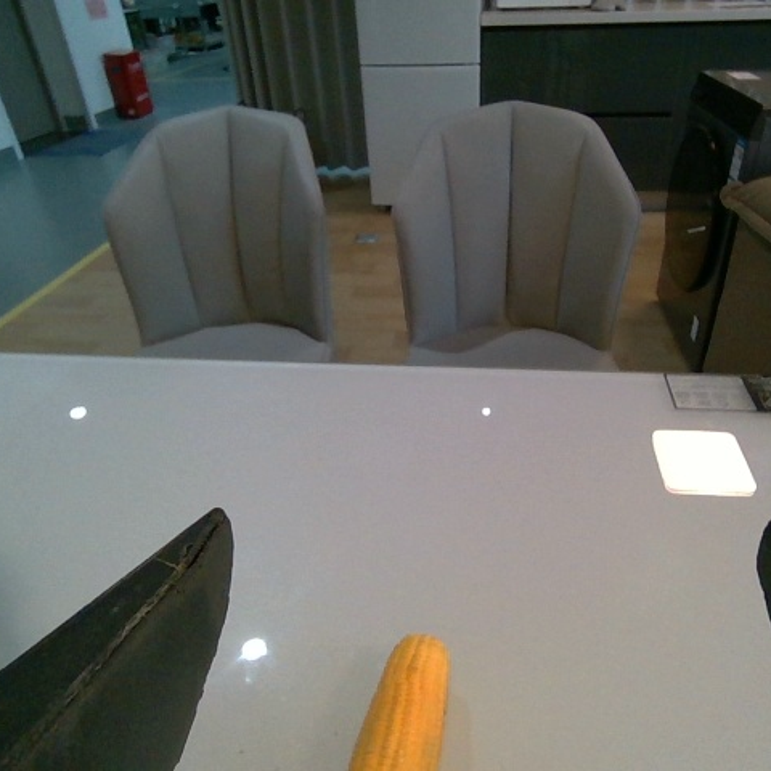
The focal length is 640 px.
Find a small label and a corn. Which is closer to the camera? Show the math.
Small label: at (726, 394), depth ≈ 75.7 cm
Corn: at (403, 707), depth ≈ 37.2 cm
Depths: 37.2 < 75.7
Closer: corn
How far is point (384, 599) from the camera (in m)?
0.509
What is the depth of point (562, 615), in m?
0.495
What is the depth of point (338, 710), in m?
0.424
